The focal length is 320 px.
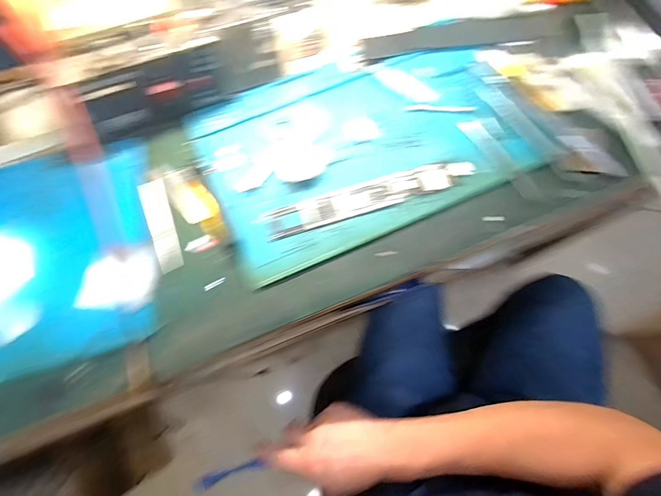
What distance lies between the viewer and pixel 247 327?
33.4 centimetres

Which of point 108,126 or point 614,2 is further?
point 614,2

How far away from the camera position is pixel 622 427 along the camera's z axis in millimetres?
298

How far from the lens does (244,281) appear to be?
1.100 ft

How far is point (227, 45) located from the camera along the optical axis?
360 millimetres

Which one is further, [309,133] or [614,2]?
[614,2]

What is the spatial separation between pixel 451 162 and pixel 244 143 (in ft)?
0.794

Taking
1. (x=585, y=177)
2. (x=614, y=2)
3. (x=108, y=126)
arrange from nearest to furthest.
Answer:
(x=585, y=177)
(x=108, y=126)
(x=614, y=2)

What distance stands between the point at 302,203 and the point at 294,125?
0.101m

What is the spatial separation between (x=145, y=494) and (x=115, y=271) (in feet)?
3.229

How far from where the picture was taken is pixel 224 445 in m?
1.123

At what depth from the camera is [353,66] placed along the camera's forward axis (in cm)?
42.1

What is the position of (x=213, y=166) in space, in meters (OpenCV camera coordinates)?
(-0.138, -0.096, 0.380)

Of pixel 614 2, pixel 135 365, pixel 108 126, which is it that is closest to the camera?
pixel 135 365

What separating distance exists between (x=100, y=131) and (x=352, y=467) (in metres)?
0.469

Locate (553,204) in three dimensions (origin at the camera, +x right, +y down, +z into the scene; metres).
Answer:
(0.234, -0.046, 0.339)

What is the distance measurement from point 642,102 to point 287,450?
1.808 ft

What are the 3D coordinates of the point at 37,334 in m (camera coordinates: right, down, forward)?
(-0.296, 0.088, 0.326)

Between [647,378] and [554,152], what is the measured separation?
39.36 inches

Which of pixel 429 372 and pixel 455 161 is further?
pixel 429 372

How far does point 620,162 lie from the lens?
0.353 meters

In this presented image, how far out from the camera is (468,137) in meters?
0.375

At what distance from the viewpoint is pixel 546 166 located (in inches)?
13.80
